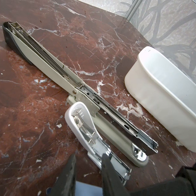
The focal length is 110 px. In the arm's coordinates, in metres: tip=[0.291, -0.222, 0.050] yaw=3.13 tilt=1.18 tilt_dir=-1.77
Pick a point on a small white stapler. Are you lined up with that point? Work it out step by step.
Small white stapler: pixel (85, 128)
Spot straight below the gripper: (72, 169)
Gap right in the image ≈ 0.006 m
Gap up in the image ≈ 0.037 m
Image right, in the arm's axes = (cos(yaw), sin(yaw)) = (cos(3.13), sin(3.13)) = (-1.000, 0.012)
Image up, in the arm's axes = (-sin(yaw), cos(yaw)) = (-0.012, -1.000)
Move = gap right × image right + gap up × image up = 0.006 × (-1.000, 0.012) + 0.037 × (-0.012, -1.000) = (-0.006, -0.037) m
Target = tip + move = (0.291, -0.222) + (-0.006, -0.037) = (0.285, -0.259) m
Distance to move = √((-0.006)² + (-0.037)²) = 0.037 m
Lined up (within 0.02 m)? 0.037 ≥ 0.02, so no
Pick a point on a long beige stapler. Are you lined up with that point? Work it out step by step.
Long beige stapler: pixel (51, 67)
Spot straight below the gripper: (72, 169)
Gap right in the image ≈ -0.050 m
Gap up in the image ≈ 0.108 m
Image right, in the arm's axes = (cos(yaw), sin(yaw)) = (cos(3.13), sin(3.13)) = (-1.000, 0.012)
Image up, in the arm's axes = (-sin(yaw), cos(yaw)) = (-0.012, -1.000)
Move = gap right × image right + gap up × image up = -0.050 × (-1.000, 0.012) + 0.108 × (-0.012, -1.000) = (0.049, -0.109) m
Target = tip + move = (0.291, -0.222) + (0.049, -0.109) = (0.340, -0.331) m
Distance to move = √(0.049² + (-0.109)²) = 0.120 m
Lined up (within 0.02 m)? 0.120 ≥ 0.02, so no
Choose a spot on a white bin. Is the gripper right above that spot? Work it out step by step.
White bin: pixel (170, 101)
Spot straight below the gripper: (72, 169)
Gap right in the image ≈ 0.157 m
Gap up in the image ≈ 0.097 m
Image right, in the arm's axes = (cos(yaw), sin(yaw)) = (cos(3.13), sin(3.13)) = (-1.000, 0.012)
Image up, in the arm's axes = (-sin(yaw), cos(yaw)) = (-0.012, -1.000)
Move = gap right × image right + gap up × image up = 0.157 × (-1.000, 0.012) + 0.097 × (-0.012, -1.000) = (-0.158, -0.095) m
Target = tip + move = (0.291, -0.222) + (-0.158, -0.095) = (0.133, -0.317) m
Distance to move = √((-0.158)² + (-0.095)²) = 0.184 m
Lined up (within 0.02 m)? 0.184 ≥ 0.02, so no
